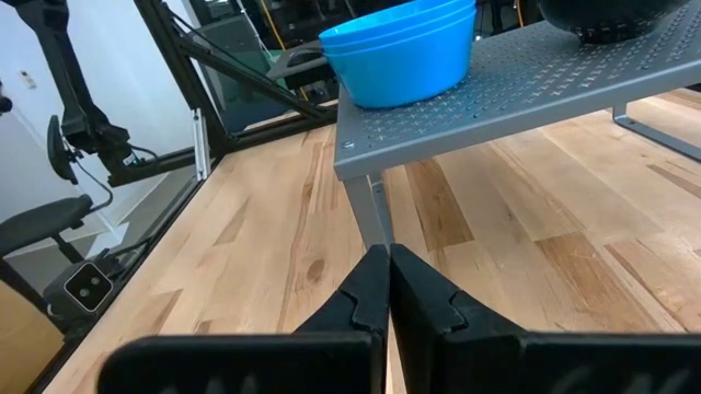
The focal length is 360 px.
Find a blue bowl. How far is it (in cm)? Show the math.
Pixel: (395, 74)
Endpoints: (402, 41), (419, 100)
Apparent size = √((419 - 402)² + (100 - 41)²) = 61 px
Physical size ≈ 4.3 cm
Depth = focal length × physical size / apparent size = 360 × 4.3 / 61 = 25.4 cm
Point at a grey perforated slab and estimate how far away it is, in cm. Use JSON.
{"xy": [543, 78], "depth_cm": 23.6}
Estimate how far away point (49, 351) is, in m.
0.356
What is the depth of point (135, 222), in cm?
224.9
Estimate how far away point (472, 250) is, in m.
0.314
